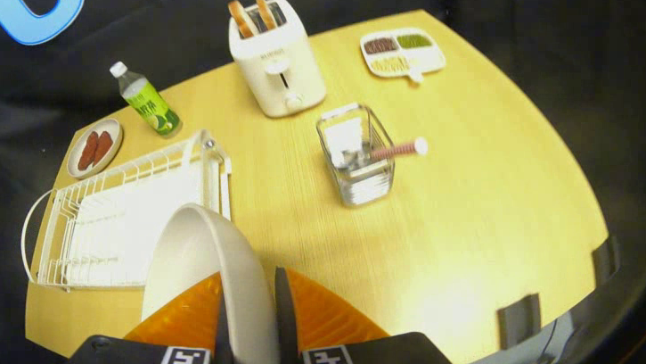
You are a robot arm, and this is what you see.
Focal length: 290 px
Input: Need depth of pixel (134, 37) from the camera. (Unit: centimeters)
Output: Measured from the camera, pixel (134, 37) is 54.6 centimeters away.
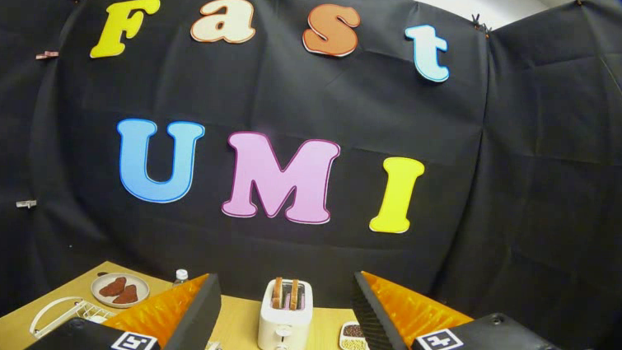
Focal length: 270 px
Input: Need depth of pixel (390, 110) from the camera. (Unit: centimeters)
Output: Measured from the camera, pixel (390, 110) is 86.9 centimeters away.
